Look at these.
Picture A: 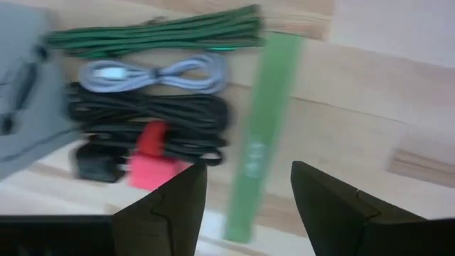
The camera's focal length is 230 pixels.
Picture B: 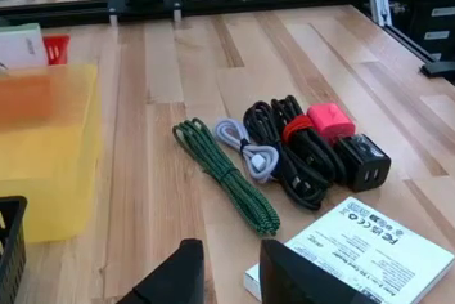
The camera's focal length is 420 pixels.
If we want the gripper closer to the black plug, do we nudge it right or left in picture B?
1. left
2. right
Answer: 2
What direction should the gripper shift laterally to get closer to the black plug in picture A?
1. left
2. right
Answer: 1
